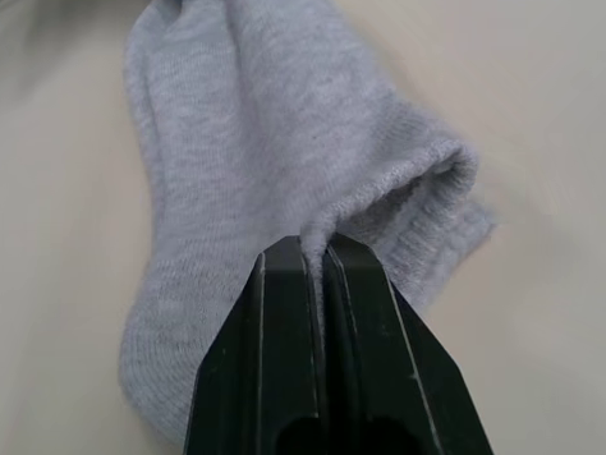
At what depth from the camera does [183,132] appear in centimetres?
15.0

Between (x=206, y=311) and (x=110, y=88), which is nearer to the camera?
(x=206, y=311)

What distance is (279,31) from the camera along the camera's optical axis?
0.141 metres

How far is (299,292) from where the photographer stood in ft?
0.236

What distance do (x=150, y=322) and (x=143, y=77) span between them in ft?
0.335

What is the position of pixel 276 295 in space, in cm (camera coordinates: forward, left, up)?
(7.1, 0.4, -0.9)

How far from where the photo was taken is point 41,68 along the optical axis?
219 mm

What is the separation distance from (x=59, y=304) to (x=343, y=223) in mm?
93

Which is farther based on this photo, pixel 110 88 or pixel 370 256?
pixel 110 88

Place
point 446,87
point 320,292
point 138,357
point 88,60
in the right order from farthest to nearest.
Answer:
point 88,60
point 446,87
point 138,357
point 320,292

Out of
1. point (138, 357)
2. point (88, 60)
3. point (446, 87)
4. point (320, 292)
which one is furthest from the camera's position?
point (88, 60)

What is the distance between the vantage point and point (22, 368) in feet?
0.449

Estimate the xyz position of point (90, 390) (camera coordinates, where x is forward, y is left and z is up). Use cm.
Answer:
(12.5, 5.3, -4.0)

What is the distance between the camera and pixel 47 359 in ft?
0.444

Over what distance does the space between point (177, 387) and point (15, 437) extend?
0.059m

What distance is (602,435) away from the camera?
9.7 cm

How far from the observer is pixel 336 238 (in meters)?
0.091

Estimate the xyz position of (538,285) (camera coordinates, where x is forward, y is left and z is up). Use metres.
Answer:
(0.111, -0.051, -0.012)

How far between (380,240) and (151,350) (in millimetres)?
54

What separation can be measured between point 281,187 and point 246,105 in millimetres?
40

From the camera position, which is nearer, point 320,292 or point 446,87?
point 320,292

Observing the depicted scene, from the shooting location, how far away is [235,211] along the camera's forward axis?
12.3 cm

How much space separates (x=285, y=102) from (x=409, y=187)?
40mm
